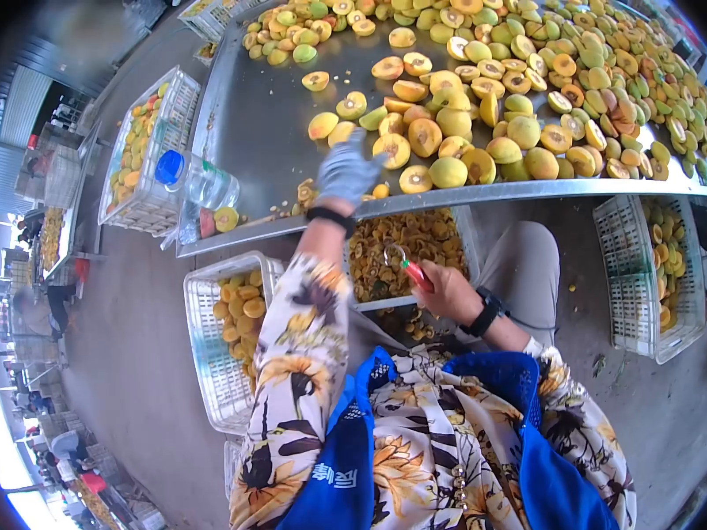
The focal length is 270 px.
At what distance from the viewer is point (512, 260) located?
0.41 meters

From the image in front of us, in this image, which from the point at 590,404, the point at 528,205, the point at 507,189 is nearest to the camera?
the point at 590,404

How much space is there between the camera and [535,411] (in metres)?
0.23

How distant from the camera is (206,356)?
0.76 meters

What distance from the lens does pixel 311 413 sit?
23.4cm

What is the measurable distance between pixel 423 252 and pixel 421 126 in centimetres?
33.2

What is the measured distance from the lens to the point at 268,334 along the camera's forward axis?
0.29 meters

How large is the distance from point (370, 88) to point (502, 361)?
579 millimetres

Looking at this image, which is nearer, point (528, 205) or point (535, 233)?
point (535, 233)

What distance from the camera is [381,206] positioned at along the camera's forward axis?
424 millimetres

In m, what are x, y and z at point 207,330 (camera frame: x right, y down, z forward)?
(-0.495, 0.218, 0.801)

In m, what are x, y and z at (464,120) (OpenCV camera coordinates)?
(0.193, -0.255, 0.400)

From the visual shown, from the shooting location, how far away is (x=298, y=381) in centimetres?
25.5

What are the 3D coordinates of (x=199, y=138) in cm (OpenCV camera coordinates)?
(-44.0, -36.7, 62.5)

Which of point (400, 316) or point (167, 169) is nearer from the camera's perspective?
point (167, 169)

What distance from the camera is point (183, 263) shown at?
1.11 m

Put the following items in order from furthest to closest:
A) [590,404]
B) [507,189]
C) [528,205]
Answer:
[528,205] > [507,189] > [590,404]

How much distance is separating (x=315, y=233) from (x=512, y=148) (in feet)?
1.15

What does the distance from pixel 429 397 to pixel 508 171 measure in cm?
39.4

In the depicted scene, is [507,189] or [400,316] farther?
[400,316]

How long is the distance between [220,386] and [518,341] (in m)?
0.88

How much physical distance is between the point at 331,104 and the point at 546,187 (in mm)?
524

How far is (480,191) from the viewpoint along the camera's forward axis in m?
0.39
